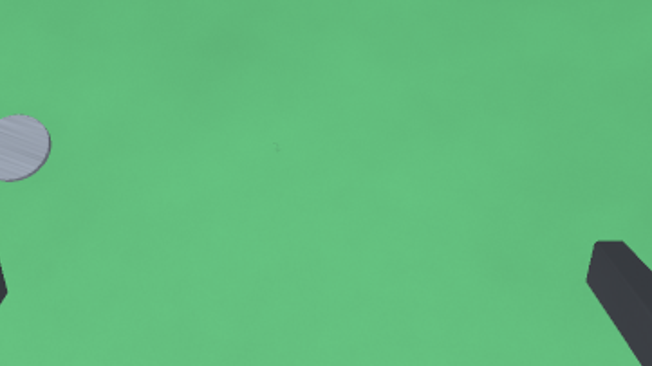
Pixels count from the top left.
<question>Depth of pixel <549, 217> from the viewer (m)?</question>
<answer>Pixel <549, 217> sits about 0.186 meters away.</answer>
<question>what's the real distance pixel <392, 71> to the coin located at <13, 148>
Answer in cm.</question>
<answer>Roughly 11.3 centimeters in a straight line.</answer>
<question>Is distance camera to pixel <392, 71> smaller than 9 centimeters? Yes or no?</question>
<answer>No</answer>
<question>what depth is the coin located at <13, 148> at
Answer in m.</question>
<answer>The depth is 0.193 meters.</answer>
